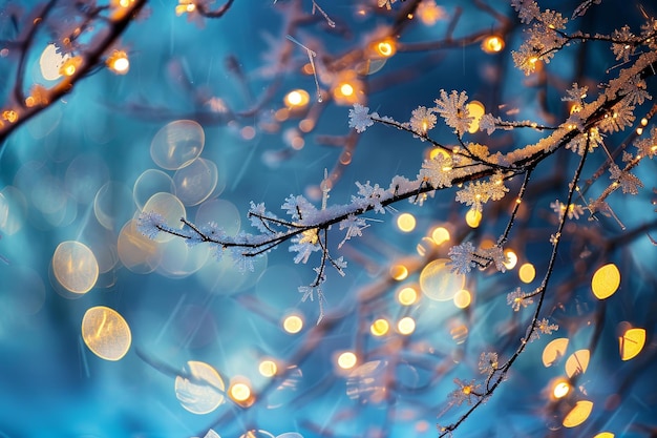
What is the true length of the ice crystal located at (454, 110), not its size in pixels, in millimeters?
roughly 15 mm
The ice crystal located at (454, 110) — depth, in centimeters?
roughly 18.0 cm
